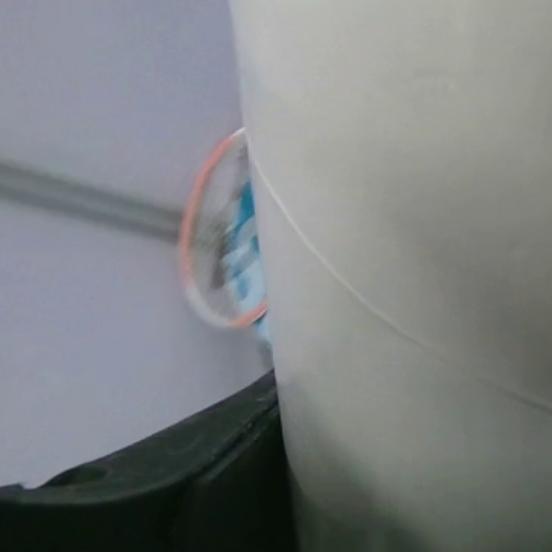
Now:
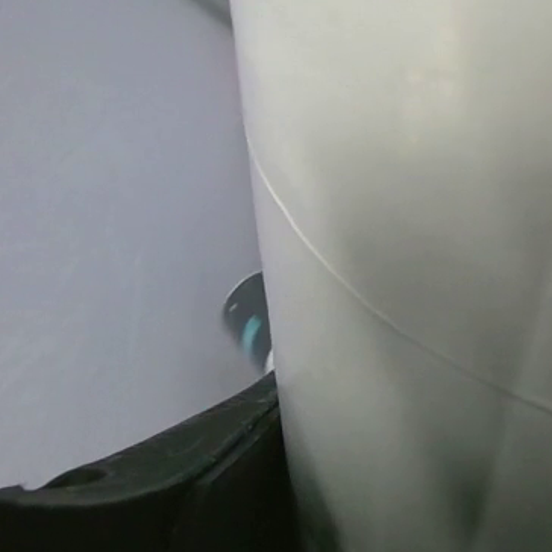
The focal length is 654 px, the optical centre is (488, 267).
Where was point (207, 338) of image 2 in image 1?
hidden
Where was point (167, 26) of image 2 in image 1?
[88, 255]
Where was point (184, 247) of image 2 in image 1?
hidden
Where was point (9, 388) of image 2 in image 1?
out of view
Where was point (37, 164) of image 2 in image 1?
out of view
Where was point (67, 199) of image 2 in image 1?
[15, 450]
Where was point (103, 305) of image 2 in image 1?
hidden
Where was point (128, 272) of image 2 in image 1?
hidden
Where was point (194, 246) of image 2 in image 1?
hidden
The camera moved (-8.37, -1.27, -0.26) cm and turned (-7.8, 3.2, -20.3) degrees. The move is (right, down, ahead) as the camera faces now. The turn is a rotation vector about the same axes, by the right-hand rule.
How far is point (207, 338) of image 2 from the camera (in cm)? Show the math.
Same point in image 1: hidden, so can't triangulate
Depth by eye ≈ 50.5 cm
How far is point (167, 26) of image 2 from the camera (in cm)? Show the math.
Same point in image 1: (88, 255)
Lens distortion: small
Without the rotation = (88, 255) rotated by (7.8, -3.2, 20.3) degrees = (72, 10)
Parallax in x = 72 − 167 = -95 px
Pixels from centre = 72 − 488 = -416 px
Depth = (focal length × move right − pixels from centre × move ahead) / parallax = (654 × (-8.37) − (-416) × (-0.26)) / (-95) = (-5473.98 − 108.16) / (-95) = -5582.14 / (-95) = 58.8 cm
